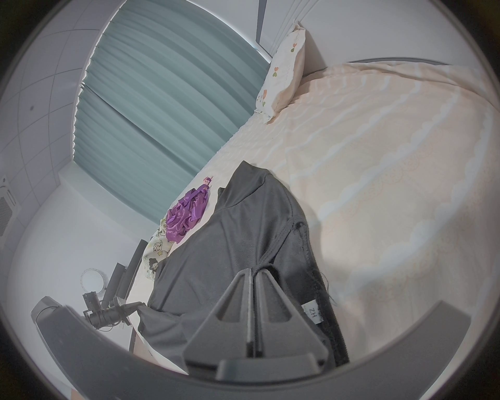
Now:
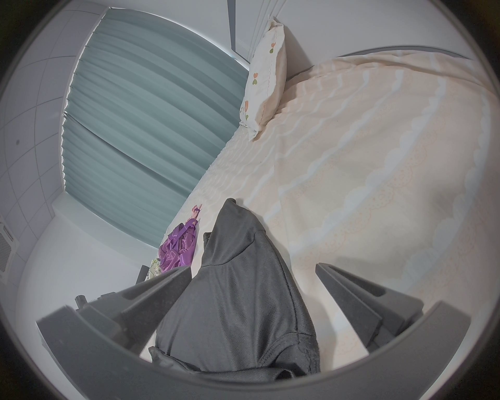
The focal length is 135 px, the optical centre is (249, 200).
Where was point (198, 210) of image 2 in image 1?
[209, 180]
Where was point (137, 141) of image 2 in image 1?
[152, 117]
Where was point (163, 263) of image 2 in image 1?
[173, 220]
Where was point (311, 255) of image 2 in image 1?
[304, 181]
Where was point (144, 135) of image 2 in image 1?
[160, 112]
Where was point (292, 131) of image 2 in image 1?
[300, 116]
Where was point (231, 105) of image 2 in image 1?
[248, 93]
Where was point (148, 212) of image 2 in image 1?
[154, 187]
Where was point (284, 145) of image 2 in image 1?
[293, 125]
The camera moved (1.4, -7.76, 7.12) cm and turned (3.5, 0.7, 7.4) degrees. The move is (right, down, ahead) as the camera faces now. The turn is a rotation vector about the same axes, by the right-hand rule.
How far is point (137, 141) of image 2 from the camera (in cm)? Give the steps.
Same point in image 1: (152, 117)
Lens distortion: too large to triangulate
Estimated depth ~ 122.8 cm
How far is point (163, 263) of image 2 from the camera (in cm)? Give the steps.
Same point in image 1: (173, 220)
Lens distortion: too large to triangulate
Estimated depth ~ 41.0 cm
